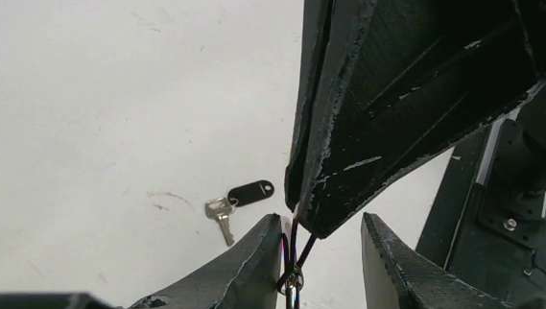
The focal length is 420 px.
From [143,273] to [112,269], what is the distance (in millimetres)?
25

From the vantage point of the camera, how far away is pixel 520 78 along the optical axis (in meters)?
0.113

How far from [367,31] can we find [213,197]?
332 millimetres

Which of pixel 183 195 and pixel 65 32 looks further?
pixel 65 32

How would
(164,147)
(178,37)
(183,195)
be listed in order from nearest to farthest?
(183,195)
(164,147)
(178,37)

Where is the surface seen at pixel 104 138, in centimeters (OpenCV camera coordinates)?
(-17.0, -1.6, 45.0)

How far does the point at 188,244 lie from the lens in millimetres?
382

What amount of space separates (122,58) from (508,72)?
49.5 cm

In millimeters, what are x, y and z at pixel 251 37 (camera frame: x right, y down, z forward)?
(-27, -160, 589)

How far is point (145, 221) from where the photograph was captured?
394 millimetres

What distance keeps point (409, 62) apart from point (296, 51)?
484 millimetres

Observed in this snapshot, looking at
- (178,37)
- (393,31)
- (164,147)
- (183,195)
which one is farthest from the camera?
(178,37)

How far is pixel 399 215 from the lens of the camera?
425mm

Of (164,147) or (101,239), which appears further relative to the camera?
(164,147)

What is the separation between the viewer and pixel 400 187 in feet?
1.470

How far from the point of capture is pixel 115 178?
0.421m

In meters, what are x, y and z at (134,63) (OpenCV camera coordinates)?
(-0.163, -0.108, 0.529)

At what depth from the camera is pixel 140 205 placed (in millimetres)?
404

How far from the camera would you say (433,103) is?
11.9 cm

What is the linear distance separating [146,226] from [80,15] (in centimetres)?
33.3

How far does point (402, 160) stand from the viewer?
0.406ft

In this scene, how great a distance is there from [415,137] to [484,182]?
0.408 metres
